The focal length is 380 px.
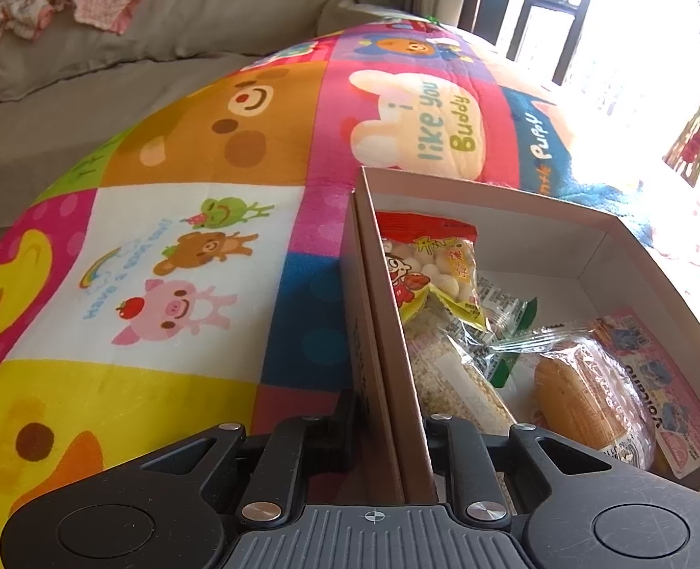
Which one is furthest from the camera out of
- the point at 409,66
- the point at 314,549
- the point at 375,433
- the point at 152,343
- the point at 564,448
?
the point at 409,66

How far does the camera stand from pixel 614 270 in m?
0.226

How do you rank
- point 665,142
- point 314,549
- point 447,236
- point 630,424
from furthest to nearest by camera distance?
point 665,142
point 447,236
point 630,424
point 314,549

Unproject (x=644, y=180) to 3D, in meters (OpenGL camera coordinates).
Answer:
(0.375, 0.143, -0.370)

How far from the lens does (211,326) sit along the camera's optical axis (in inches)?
7.54

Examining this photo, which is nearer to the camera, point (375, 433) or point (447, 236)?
point (375, 433)

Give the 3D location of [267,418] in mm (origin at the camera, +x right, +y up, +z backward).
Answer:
(-37, -58, -159)

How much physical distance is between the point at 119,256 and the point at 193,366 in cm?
14.6

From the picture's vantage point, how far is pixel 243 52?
1014 millimetres

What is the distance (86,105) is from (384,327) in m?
0.945

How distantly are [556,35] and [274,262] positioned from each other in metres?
3.372

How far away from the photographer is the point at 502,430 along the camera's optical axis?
13.6cm

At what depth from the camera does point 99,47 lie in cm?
83.7

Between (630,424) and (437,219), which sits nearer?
(630,424)

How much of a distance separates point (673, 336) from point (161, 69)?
1.170 metres

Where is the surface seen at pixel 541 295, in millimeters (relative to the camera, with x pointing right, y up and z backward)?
(129, -6, -235)

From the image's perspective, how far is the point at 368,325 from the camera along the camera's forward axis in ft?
0.427

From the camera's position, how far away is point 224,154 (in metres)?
0.309

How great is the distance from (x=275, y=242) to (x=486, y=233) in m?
0.136

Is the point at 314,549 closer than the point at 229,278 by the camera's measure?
Yes

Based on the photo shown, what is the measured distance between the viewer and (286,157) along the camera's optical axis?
0.318 metres

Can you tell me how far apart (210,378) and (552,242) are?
228 millimetres

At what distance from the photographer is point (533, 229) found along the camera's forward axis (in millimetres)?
228
